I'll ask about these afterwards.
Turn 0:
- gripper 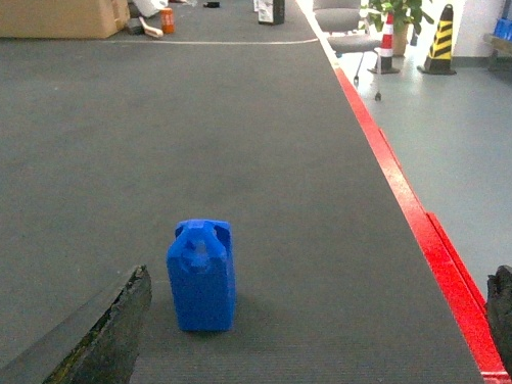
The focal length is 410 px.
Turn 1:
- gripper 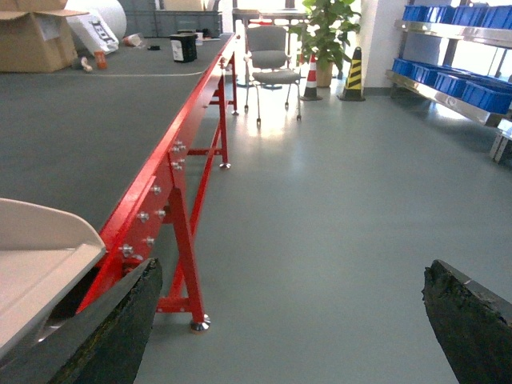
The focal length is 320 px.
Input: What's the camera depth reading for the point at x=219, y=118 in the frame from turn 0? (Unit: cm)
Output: 79.3
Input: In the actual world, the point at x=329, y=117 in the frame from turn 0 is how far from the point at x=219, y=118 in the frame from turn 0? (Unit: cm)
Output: 21.5
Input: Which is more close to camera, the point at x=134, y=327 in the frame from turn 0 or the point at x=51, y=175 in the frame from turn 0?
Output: point at x=134, y=327 in the frame from turn 0
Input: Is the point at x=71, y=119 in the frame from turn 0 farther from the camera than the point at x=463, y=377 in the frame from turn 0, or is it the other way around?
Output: point at x=71, y=119 in the frame from turn 0
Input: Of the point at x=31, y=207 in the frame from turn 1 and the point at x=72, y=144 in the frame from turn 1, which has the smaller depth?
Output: point at x=31, y=207 in the frame from turn 1
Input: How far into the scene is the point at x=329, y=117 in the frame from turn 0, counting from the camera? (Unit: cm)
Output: 79.5
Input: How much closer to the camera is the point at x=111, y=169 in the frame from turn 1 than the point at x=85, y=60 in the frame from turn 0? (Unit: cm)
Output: 52.3
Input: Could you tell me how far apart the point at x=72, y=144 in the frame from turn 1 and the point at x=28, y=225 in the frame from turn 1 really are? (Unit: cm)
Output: 55.3
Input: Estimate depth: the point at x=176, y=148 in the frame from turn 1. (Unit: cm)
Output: 81.9
